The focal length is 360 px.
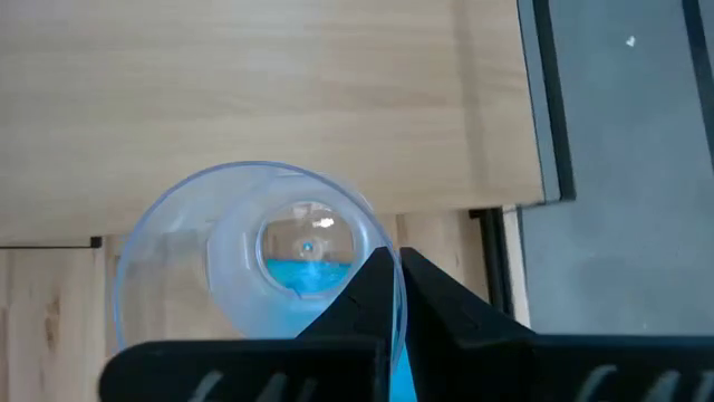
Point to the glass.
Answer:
[251,262]

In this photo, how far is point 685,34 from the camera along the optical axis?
4.432 ft

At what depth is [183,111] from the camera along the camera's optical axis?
0.25 metres

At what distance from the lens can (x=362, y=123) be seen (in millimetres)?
264

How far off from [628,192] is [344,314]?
1503 millimetres

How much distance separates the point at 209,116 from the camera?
255 millimetres

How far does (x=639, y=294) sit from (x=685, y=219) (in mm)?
321

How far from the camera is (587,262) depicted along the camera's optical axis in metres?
1.21

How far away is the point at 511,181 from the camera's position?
0.27 m

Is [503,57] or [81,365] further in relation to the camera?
[81,365]

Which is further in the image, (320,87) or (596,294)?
(596,294)

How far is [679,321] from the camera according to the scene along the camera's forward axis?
1203 mm

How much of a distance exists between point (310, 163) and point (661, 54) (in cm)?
165.3

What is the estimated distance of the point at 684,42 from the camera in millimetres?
1346

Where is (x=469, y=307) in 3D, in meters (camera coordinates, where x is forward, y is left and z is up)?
(0.069, -0.020, -0.020)

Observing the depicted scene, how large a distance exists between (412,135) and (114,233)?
21.6 centimetres

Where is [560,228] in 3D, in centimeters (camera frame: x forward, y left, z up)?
(121.5, -66.3, -8.7)

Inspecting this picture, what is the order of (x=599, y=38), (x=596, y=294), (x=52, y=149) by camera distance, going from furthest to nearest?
(x=599, y=38) > (x=596, y=294) > (x=52, y=149)
